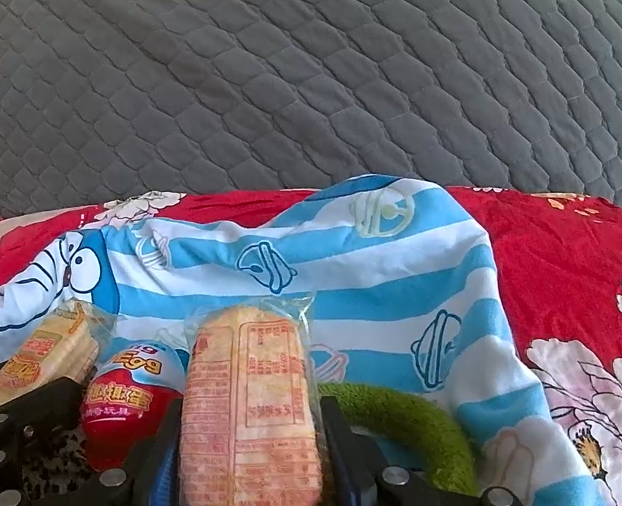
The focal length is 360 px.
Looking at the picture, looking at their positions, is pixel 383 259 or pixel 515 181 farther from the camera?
pixel 515 181

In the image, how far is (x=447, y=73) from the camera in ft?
1.248

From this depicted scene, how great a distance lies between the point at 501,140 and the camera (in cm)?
40.0

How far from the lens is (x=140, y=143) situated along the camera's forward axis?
44.2 cm

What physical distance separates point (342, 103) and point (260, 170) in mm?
134

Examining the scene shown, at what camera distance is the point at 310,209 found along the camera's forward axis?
23.1 cm

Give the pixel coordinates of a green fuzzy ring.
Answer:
[413, 421]

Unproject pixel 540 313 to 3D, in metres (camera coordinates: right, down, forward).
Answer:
(0.143, 0.030, 0.188)

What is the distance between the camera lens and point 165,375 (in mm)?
123

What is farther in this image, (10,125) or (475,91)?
(10,125)

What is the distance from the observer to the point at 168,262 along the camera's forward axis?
23.1 cm

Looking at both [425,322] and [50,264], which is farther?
[50,264]

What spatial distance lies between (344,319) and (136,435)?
0.406 ft

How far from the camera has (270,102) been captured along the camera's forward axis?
41.1 cm

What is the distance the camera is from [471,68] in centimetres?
37.4

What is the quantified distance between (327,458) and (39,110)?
0.614 meters

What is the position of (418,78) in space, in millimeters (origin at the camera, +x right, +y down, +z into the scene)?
(134, -213, 387)

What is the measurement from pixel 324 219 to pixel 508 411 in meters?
0.151
